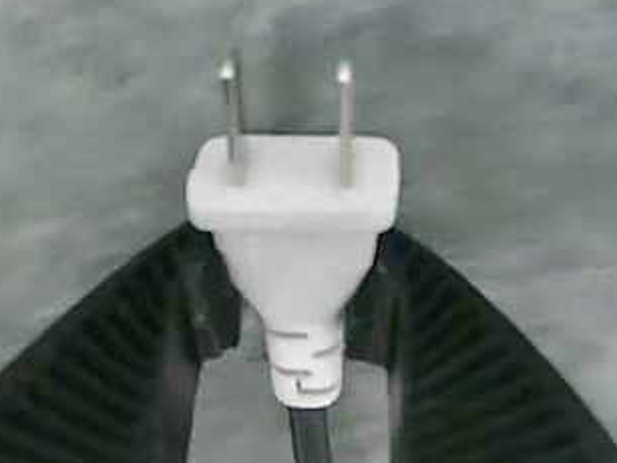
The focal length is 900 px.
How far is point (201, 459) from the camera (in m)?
0.136
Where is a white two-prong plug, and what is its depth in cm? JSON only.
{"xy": [292, 186], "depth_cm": 10.5}
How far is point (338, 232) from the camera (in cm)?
10.6
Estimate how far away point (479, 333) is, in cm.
10.1
